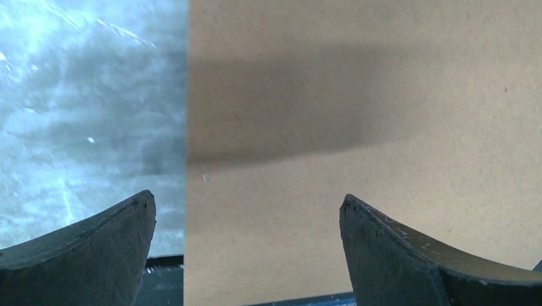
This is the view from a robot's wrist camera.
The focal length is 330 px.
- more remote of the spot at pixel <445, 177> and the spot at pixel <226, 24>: the spot at pixel <445, 177>
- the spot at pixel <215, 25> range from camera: 130 mm
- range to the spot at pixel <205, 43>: 133 mm
